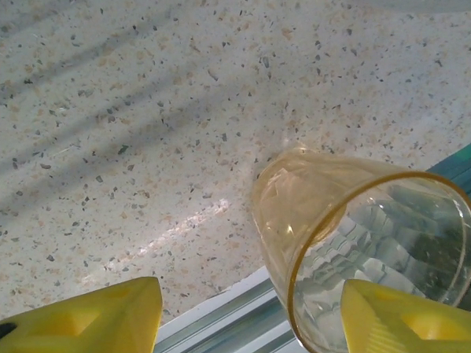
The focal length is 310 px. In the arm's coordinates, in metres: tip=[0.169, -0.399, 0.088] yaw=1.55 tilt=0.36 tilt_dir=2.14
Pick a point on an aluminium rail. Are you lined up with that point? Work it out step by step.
Aluminium rail: pixel (231, 325)
Spot straight below the gripper: (209, 211)
Error right in the picture ≈ 0.010 m
Error up in the picture ≈ -0.075 m
Picture right, in the arm's axes = (cos(yaw), sin(yaw)) = (cos(1.55), sin(1.55)) = (0.021, 1.000)
Picture up, in the arm's axes = (-sin(yaw), cos(yaw)) = (-1.000, 0.021)
Move = error right × picture right + error up × picture up = 0.010 × (0.021, 1.000) + (-0.075) × (-1.000, 0.021) = (0.075, 0.008) m
Goal = tip + move = (0.169, -0.399) + (0.075, 0.008) = (0.244, -0.391) m
Distance to move = √(0.075² + 0.008²) = 0.075 m
Lined up (within 0.02 m)? 0.075 ≥ 0.02, so no
